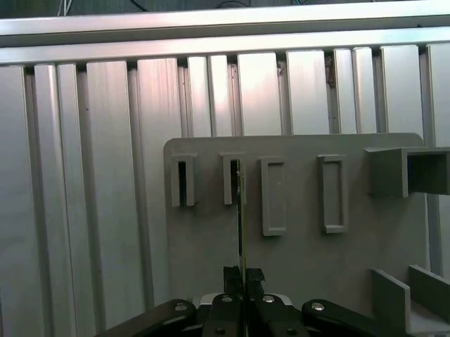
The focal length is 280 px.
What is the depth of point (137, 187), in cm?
22.0
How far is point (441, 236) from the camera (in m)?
0.228
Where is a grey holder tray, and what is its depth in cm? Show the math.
Position in the image: (335, 229)
Opposite edges: (168, 233), (425, 233)
Apparent size = 425 - 168 = 257 px
Real size ≈ 20.5 cm
Depth = focal length · real size / apparent size = 280 · 20.5 / 257 = 22.3 cm
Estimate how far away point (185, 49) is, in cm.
22.0
